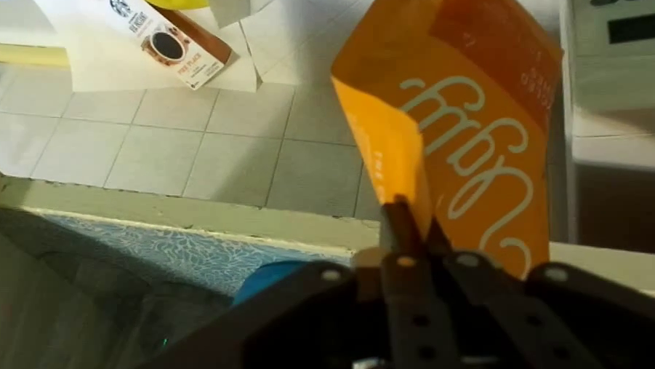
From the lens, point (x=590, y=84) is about 319 millimetres away.
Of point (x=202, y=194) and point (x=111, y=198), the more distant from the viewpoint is point (x=202, y=194).
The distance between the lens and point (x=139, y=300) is 401 millimetres.
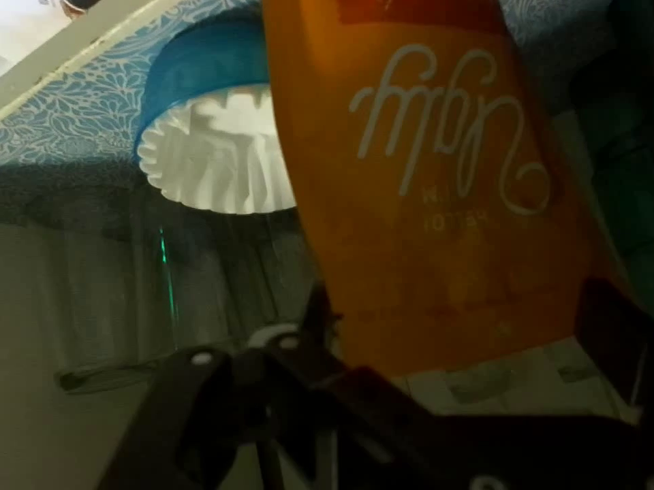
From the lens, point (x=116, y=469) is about 82 millimetres away.
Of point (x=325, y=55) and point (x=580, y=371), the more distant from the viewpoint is point (x=580, y=371).
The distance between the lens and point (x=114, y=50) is 253 millimetres.
